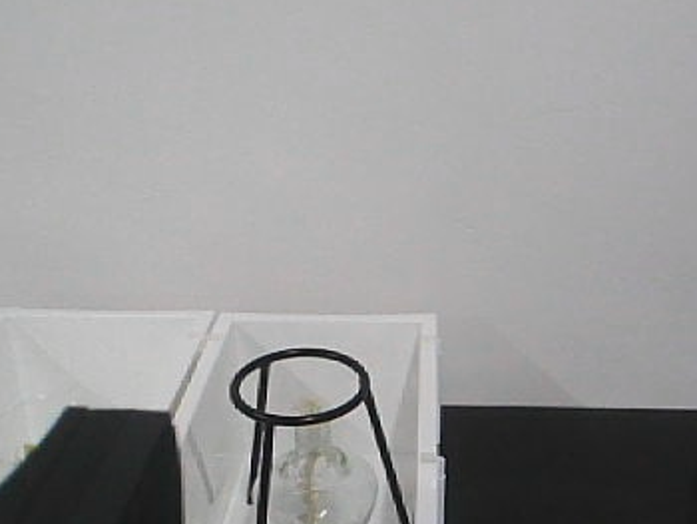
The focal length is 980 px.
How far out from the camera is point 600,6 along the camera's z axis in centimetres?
66.3

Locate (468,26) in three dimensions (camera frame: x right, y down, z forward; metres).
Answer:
(0.083, -0.164, 0.677)

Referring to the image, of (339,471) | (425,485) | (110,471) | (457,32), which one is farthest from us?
(457,32)

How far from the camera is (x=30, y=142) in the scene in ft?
2.437

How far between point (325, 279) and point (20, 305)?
0.238 m

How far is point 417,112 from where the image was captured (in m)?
0.705

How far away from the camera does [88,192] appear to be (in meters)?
0.755

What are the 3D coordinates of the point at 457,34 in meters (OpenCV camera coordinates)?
(0.075, -0.159, 0.680)

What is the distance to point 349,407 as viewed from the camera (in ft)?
1.850

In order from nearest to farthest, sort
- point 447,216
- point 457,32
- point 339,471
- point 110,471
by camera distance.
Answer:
point 110,471 < point 339,471 < point 457,32 < point 447,216

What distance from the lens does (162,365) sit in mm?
727

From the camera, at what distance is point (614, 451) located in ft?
2.410

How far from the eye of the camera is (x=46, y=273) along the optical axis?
0.786 metres

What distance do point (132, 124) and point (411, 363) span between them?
26.5 centimetres

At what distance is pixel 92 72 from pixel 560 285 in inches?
14.86

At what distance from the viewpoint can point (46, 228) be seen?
30.30 inches

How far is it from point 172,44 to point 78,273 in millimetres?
198

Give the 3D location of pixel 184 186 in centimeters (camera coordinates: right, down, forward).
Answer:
(-12.1, -5.7, 74.5)

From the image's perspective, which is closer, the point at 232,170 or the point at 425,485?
the point at 425,485

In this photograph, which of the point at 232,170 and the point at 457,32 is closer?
the point at 457,32

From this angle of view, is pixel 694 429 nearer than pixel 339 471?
No

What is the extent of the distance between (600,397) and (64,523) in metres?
0.738

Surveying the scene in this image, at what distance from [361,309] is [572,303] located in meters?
0.164
